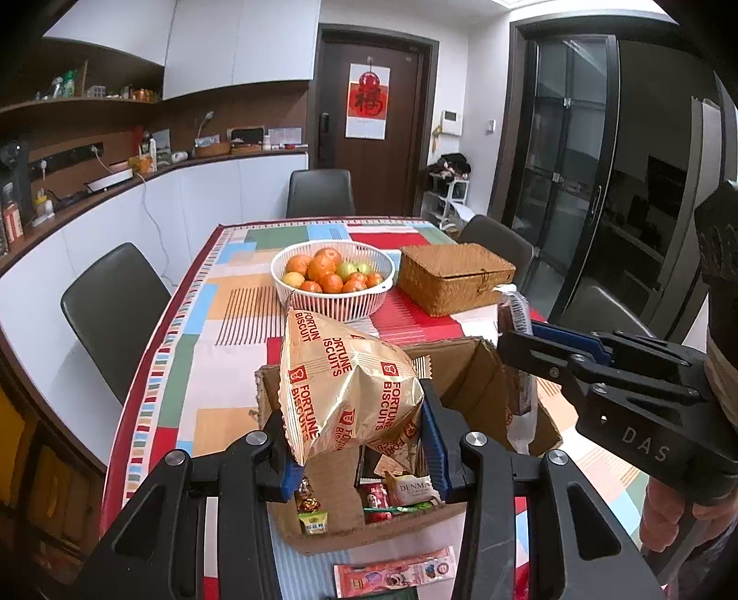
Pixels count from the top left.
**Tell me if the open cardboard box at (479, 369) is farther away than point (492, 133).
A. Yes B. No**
B

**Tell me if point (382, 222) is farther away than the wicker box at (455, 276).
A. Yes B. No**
A

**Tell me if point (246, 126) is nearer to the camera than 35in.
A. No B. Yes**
A

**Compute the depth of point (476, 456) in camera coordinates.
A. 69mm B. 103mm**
A

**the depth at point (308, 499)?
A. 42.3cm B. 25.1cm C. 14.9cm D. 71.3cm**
B

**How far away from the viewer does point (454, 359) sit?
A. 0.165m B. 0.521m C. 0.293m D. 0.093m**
C

